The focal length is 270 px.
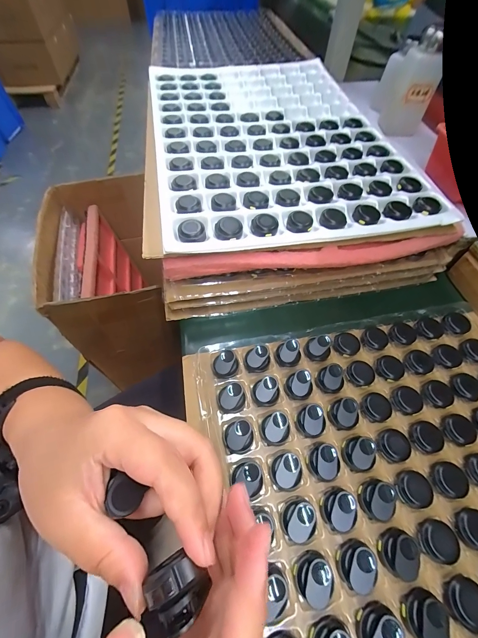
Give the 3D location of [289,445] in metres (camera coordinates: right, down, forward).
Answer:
(0.048, 0.121, 0.262)

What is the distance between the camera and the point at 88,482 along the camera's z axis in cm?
13.8

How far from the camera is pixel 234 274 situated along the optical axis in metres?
0.327

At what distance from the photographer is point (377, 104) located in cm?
49.7

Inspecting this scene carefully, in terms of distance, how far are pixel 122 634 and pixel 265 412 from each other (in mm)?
191

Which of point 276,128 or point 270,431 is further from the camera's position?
point 276,128

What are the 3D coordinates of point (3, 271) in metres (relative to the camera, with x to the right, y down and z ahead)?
(-1.151, -0.232, 1.332)

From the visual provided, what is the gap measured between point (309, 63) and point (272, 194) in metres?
0.413

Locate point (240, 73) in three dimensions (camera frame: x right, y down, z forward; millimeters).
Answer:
(2, -477, 530)

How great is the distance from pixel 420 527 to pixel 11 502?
32.7 cm

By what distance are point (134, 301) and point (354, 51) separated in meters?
1.162

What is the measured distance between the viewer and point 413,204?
337 millimetres

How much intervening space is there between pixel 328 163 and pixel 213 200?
0.182 metres

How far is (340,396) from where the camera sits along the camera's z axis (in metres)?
0.288

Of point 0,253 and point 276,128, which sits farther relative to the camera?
point 0,253

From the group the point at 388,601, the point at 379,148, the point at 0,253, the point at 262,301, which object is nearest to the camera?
the point at 388,601

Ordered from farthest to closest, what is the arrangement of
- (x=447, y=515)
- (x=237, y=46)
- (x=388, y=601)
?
(x=237, y=46), (x=447, y=515), (x=388, y=601)

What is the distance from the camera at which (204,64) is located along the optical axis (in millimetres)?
547

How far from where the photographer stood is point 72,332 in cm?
57.6

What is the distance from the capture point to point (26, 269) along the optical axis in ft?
4.364

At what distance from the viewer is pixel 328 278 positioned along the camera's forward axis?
13.48 inches

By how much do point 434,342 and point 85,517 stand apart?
14.51 inches

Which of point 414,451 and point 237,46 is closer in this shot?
point 414,451
